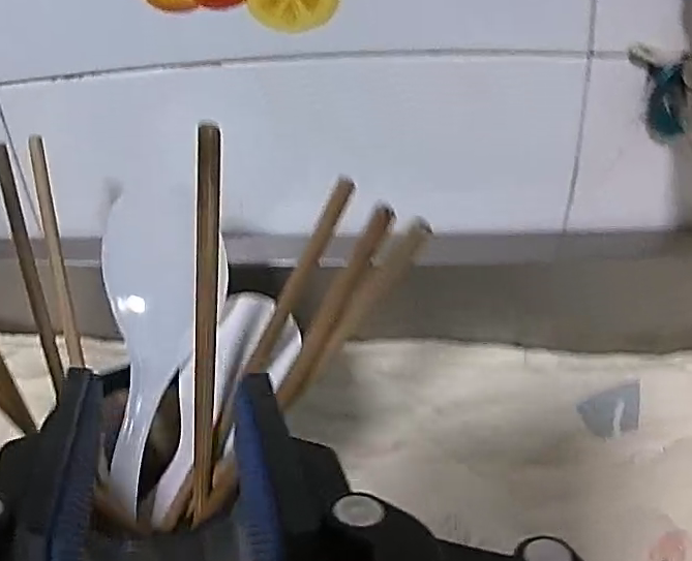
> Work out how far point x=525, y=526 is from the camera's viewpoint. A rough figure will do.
34 centimetres
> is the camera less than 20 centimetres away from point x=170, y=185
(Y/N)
N
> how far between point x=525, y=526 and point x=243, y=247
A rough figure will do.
24 centimetres
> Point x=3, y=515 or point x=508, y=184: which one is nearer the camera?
point x=3, y=515
